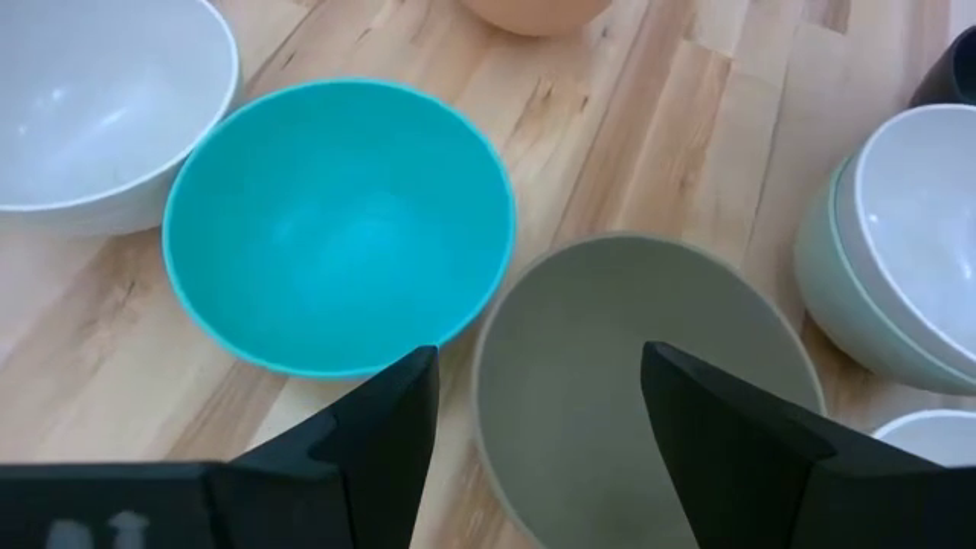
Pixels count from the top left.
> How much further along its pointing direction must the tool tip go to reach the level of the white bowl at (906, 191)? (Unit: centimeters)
Looks like 19.8 cm.
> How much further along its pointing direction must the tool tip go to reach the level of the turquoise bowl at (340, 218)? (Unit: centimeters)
Looks like 17.8 cm.
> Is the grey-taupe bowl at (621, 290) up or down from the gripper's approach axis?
It's down.
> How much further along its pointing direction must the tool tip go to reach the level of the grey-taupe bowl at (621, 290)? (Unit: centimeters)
Looks like 13.7 cm.
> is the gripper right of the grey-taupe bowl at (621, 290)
no
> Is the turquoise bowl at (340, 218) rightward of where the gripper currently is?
no
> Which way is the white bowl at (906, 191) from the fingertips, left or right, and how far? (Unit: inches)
For the white bowl at (906, 191): 9.3 in right.
